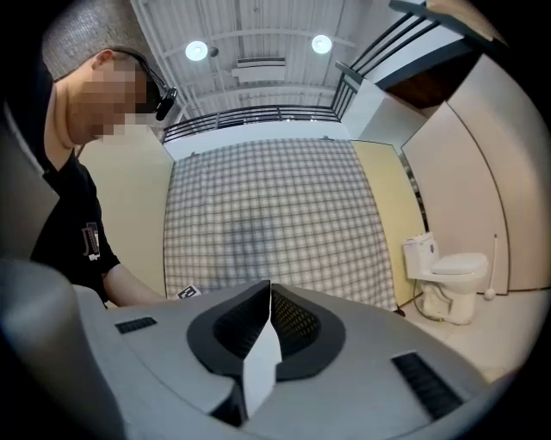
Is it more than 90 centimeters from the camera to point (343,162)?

yes

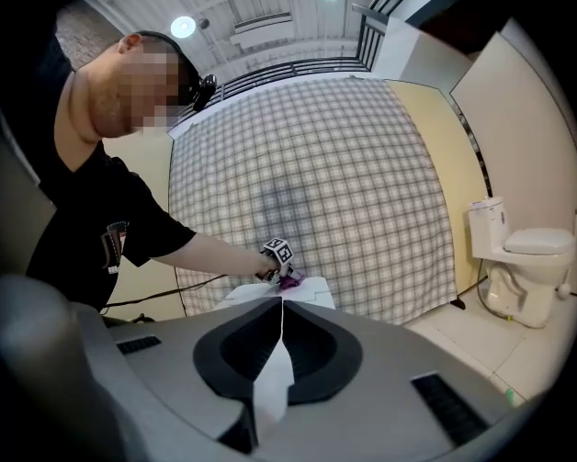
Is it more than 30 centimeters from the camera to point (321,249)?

yes

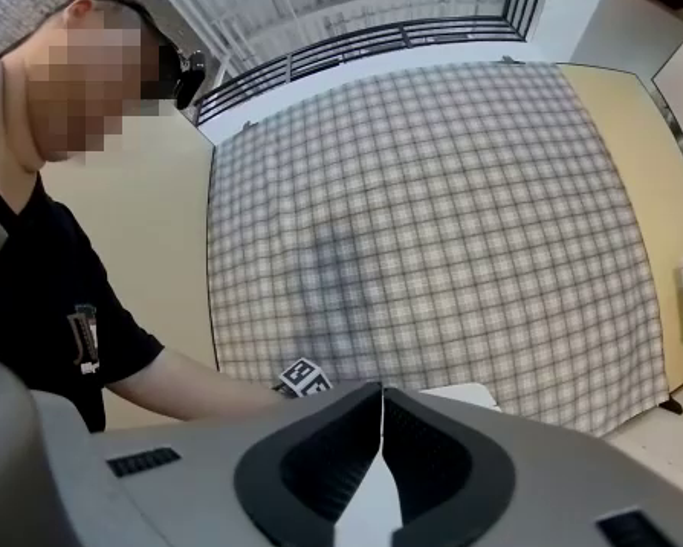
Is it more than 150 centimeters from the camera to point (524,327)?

no

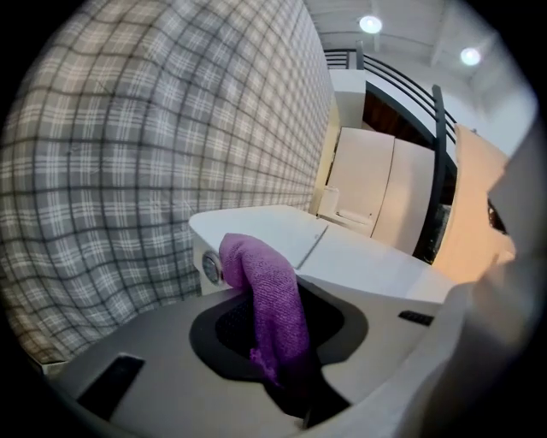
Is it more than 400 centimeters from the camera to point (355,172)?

no

